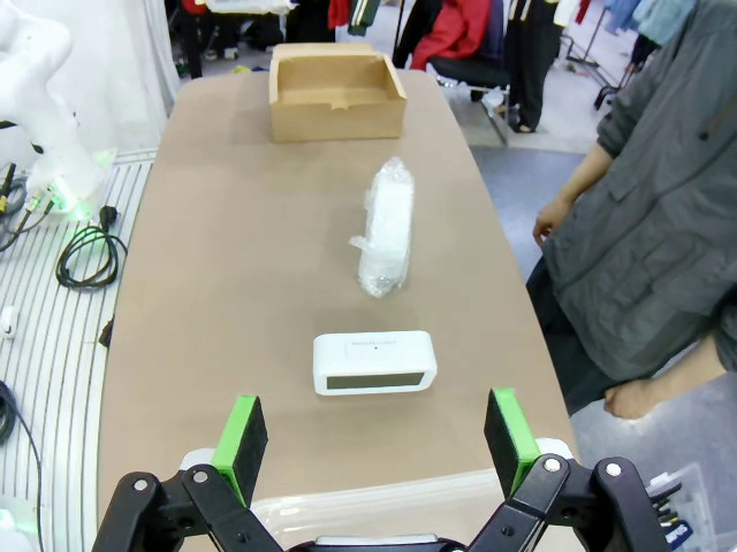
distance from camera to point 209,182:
0.664 m
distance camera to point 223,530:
0.073 m
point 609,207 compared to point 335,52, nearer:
Point 609,207
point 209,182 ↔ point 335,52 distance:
0.396 m
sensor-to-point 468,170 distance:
0.734 m
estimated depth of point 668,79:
0.467 m
